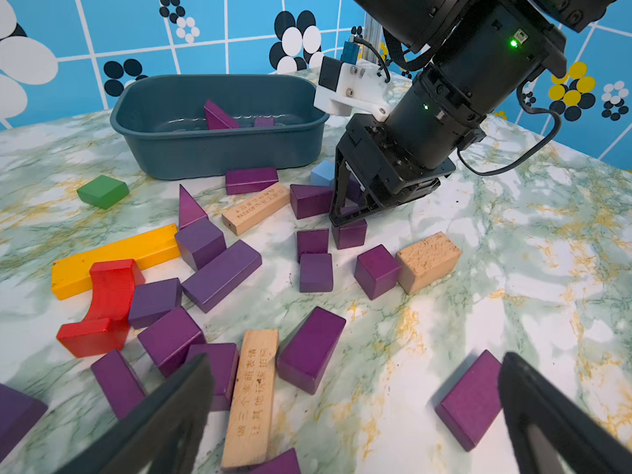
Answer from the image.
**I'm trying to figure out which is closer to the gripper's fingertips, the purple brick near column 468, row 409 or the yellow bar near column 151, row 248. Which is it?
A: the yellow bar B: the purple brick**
B: the purple brick

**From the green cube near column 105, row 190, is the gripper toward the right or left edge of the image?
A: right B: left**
A: right

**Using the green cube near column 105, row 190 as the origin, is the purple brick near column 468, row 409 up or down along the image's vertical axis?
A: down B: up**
A: down

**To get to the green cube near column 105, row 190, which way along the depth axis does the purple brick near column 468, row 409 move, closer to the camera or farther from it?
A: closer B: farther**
B: farther

